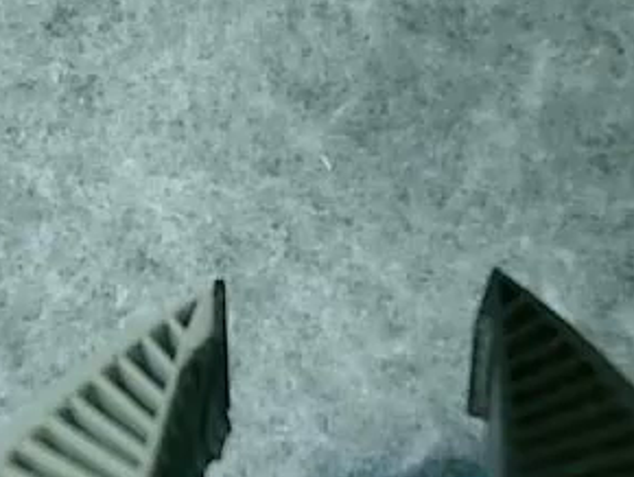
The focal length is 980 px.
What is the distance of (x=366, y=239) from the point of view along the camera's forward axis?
16.5cm

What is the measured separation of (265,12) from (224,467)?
7.7cm

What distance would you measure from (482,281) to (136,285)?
58 mm

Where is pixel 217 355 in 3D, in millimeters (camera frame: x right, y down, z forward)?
(-12, 14, 120)

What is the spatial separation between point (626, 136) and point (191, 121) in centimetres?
7.2

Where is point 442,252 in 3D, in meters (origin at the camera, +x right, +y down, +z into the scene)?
(0.021, 0.002, 0.165)

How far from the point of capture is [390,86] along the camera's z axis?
160 mm

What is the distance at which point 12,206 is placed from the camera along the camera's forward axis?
0.163 meters

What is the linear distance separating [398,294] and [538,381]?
0.065 metres

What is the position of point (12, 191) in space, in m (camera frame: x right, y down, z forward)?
(-0.050, -0.008, 0.163)

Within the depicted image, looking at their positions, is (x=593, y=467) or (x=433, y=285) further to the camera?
(x=433, y=285)

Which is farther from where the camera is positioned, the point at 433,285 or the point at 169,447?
the point at 433,285

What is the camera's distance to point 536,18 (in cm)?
15.8

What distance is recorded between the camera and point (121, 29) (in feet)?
0.517

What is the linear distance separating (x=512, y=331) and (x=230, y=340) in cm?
6.7

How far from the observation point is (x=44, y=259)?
6.50 inches

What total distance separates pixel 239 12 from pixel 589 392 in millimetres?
87

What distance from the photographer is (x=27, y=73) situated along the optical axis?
159 millimetres

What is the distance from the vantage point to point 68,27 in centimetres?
15.7

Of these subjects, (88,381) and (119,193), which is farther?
(119,193)

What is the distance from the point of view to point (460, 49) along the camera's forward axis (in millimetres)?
159
